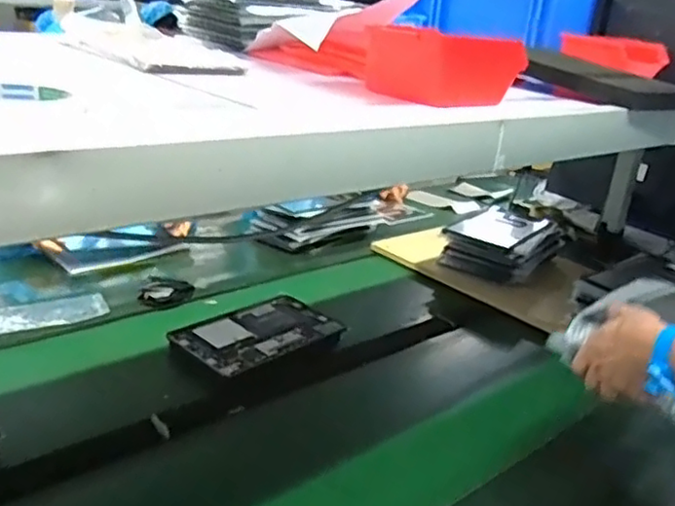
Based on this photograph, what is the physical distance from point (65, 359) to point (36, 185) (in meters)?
0.724

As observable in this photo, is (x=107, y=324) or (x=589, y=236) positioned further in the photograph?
(x=589, y=236)

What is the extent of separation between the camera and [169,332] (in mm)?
1054

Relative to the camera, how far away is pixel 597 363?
71.7 centimetres

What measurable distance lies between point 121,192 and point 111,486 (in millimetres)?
548

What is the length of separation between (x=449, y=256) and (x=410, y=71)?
31.84 inches

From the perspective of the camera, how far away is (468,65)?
0.636 meters

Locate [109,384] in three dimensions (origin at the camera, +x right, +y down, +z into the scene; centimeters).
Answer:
(-32.5, 18.8, 93.0)

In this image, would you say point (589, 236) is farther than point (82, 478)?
Yes

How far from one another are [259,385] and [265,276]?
0.405 metres

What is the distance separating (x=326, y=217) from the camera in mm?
1561

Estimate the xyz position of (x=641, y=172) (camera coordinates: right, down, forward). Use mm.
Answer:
(740, -196, 1557)

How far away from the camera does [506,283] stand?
1358 millimetres

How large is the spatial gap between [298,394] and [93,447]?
0.300 m

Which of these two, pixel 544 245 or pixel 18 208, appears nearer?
pixel 18 208

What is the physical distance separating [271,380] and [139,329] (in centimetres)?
25.7

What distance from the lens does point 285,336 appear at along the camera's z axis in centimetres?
106.7

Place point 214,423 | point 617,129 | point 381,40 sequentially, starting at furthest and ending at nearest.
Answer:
point 214,423 > point 617,129 > point 381,40

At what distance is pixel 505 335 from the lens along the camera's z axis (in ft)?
3.988

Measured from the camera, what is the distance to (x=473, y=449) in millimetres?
869

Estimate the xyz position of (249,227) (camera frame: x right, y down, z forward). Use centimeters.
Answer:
(-21.3, -6.3, 157.7)

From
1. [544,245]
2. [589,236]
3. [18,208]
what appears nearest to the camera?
[18,208]

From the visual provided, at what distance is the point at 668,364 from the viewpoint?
58.1 cm
